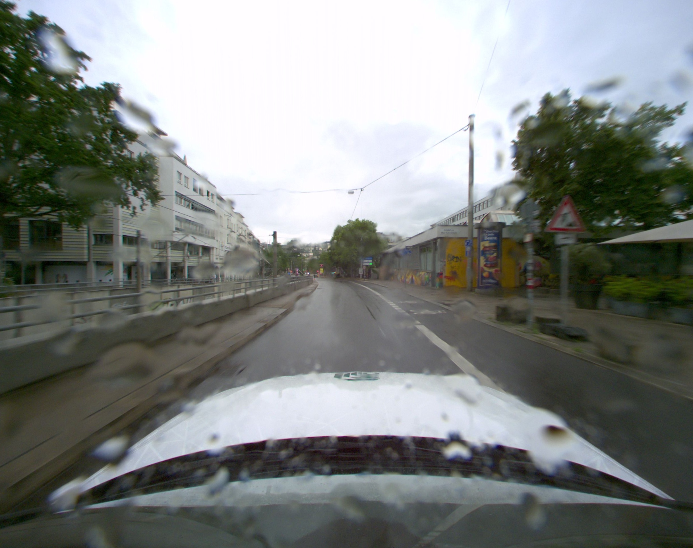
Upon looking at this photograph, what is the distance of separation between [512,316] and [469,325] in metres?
1.21

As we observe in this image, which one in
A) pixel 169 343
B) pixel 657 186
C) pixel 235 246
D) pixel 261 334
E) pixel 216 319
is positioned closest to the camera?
pixel 169 343

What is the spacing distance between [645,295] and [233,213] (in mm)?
81233

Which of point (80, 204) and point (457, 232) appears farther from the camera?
point (80, 204)

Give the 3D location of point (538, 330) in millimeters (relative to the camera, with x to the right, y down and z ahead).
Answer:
(4483, 1291, 6343)

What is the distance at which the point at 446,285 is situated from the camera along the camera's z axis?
65.8ft

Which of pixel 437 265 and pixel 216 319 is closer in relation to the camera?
pixel 216 319

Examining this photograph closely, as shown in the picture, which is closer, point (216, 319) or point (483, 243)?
point (216, 319)

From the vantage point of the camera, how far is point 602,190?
15.9m

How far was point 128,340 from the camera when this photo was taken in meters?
4.97

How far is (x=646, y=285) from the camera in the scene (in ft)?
25.4

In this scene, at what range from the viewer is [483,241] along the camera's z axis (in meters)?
15.7

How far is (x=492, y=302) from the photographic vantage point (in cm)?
1216

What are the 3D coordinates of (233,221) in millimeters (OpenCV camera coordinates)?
(-28052, -12920, 68997)

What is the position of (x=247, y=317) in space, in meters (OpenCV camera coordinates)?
(-3.02, 1.31, 8.59)

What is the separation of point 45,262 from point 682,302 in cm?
4891

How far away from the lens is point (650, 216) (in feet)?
45.9

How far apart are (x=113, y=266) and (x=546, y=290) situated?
140 feet

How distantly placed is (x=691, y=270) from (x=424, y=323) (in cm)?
2625

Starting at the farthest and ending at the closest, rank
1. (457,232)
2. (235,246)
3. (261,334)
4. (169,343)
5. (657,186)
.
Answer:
1. (235,246)
2. (457,232)
3. (657,186)
4. (261,334)
5. (169,343)

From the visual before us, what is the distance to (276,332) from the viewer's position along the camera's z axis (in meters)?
7.03

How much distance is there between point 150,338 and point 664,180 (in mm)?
22155

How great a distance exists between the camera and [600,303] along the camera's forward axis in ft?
38.4
